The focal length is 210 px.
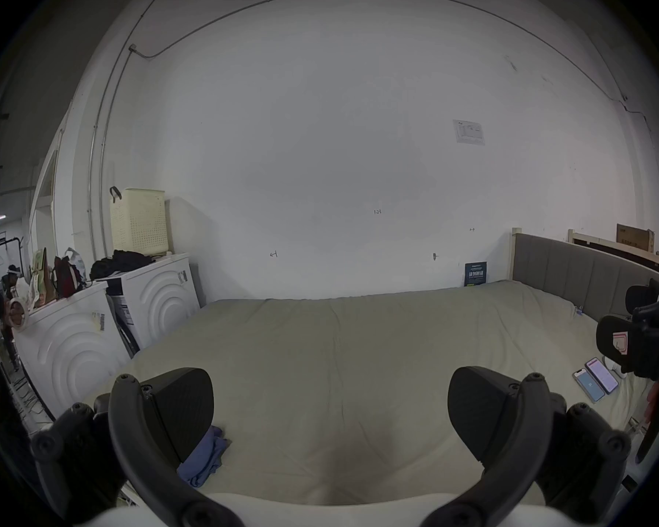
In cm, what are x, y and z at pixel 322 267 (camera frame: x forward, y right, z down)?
(124.8, -4.4, 2.2)

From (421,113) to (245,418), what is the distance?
5.301 ft

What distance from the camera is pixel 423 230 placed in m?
1.142

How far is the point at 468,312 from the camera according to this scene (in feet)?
2.538

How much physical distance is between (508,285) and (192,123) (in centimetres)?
240.0

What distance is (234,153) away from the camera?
1.144 m

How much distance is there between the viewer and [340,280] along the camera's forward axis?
1.256 meters

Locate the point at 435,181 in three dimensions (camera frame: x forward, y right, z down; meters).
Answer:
(1.070, 0.624, -0.487)

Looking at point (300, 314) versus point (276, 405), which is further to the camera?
point (300, 314)

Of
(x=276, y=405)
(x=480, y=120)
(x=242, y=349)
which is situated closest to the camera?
(x=276, y=405)

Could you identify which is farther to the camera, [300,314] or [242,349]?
[300,314]

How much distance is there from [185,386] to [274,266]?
1252 millimetres

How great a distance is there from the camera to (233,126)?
3.608 feet

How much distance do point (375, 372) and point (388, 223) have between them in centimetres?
84.5

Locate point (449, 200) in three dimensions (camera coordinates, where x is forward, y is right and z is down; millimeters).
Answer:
(1084, 713, -382)

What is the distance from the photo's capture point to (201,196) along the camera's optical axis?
122.8 cm

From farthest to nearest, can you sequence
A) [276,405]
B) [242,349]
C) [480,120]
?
1. [480,120]
2. [242,349]
3. [276,405]

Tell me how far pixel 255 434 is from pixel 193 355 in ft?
1.532

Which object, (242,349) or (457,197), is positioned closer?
(242,349)

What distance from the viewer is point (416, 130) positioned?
3.318 ft

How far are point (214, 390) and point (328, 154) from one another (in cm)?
122.8

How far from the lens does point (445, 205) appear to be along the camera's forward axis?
1.095 meters

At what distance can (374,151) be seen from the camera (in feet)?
3.516
